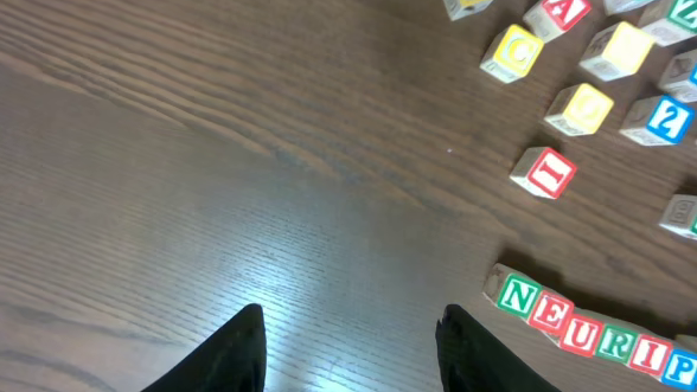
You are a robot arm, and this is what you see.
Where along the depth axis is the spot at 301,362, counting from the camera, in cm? 33.9 centimeters
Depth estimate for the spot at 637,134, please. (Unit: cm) 31.1 centimeters
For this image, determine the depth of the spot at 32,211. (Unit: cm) 32.2 centimeters
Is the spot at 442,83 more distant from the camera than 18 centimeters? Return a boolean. true
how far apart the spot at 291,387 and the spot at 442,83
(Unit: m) 0.294 meters
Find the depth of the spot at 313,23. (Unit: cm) 31.0 centimeters
